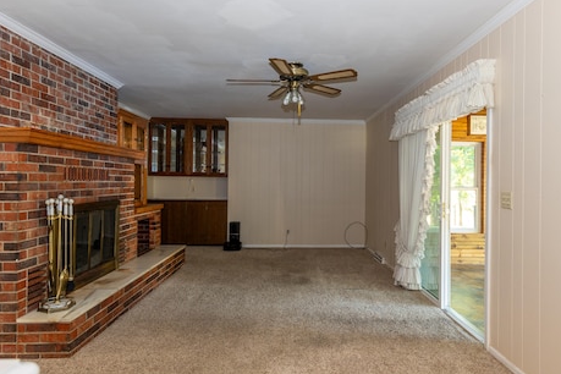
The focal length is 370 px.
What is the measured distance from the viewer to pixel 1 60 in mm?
2772

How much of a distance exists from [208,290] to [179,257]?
1.24m

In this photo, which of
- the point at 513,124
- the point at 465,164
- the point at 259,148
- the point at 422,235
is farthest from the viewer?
the point at 259,148

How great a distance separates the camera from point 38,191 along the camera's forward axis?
293 centimetres

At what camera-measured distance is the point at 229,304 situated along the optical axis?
3.81 meters

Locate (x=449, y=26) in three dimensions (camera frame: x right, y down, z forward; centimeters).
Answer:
(127, -121, 267)

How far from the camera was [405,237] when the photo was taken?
4.23 m

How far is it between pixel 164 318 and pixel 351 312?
1747mm

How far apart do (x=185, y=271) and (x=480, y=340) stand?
12.2 feet

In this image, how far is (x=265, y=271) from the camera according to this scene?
17.0 feet

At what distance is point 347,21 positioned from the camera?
2.62 metres

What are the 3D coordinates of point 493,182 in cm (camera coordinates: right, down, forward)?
(155, -3, 258)

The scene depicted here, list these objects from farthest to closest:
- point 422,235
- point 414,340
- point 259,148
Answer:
point 259,148, point 422,235, point 414,340

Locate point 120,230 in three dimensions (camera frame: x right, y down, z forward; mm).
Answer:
(-1826, 493, 4343)

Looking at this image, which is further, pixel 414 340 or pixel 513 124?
pixel 414 340

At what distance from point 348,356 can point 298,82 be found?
2292 mm

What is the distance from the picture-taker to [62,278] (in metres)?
2.98

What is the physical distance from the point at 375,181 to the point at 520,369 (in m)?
4.13

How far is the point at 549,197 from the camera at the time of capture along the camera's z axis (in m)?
2.01

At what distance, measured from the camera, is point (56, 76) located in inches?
133

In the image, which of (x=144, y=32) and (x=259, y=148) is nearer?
(x=144, y=32)

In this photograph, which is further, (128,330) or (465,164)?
(465,164)

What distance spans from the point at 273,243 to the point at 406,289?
3.25m
